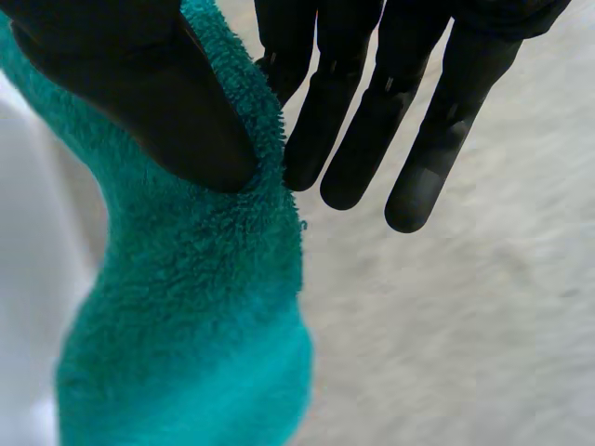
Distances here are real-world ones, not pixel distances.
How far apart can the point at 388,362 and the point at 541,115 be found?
1.229 ft

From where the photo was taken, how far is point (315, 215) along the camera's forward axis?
0.530 m

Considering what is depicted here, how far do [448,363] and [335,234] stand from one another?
21.5 cm

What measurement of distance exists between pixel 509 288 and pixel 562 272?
62 mm

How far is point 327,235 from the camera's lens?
521mm

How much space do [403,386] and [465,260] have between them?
17.7cm

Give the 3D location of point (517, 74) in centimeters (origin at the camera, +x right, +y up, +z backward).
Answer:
(29.9, 19.4, -48.5)

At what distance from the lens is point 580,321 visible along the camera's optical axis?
1.356 feet

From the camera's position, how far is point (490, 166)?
1.551ft

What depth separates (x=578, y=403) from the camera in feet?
1.310

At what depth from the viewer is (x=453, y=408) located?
0.431 metres

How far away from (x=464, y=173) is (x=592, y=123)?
0.161 m

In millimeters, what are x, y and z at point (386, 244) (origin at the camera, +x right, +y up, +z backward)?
(123, -33, -492)

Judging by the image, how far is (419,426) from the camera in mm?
442

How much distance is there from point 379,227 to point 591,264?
24.5cm

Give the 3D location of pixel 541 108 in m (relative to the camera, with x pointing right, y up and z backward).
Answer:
(0.320, 0.145, -0.470)

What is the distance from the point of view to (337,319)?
19.48 inches

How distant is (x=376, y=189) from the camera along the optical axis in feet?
1.667
